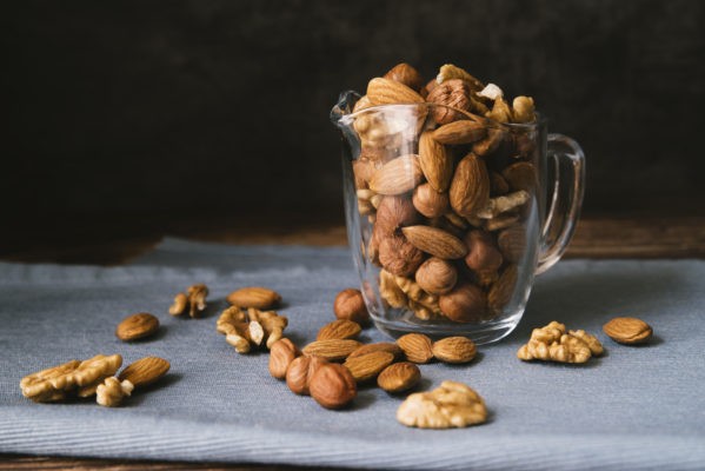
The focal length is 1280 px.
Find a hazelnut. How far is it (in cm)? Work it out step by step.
Position in the image: (464, 304)
Edge pixels: (438, 304), (486, 303)
Span in the image = sqrt((486 - 438)^2 + (304 - 303)^2) = 48 px
Real span: about 1.6 cm
Depth = focal length * real span / span in the image = 1280 * 1.6 / 48 = 42.7 cm
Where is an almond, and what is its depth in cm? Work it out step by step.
Position in the image: (434, 241)
Edge pixels: (401, 230), (466, 252)
Span in the image = sqrt((466 - 401)^2 + (252 - 230)^2) = 69 px
Real span: about 2.2 cm
Depth = focal length * real span / span in the image = 1280 * 2.2 / 69 = 40.8 cm
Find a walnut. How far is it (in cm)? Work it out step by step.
Position in the image: (68, 378)
Edge pixels: (22, 392), (121, 360)
Span in the image = sqrt((121 - 22)^2 + (392 - 360)^2) = 104 px
Real span: about 3.2 cm
Depth = focal length * real span / span in the image = 1280 * 3.2 / 104 = 39.4 cm
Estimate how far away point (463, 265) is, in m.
0.43
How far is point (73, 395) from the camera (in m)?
0.41
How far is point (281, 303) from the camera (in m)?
0.51
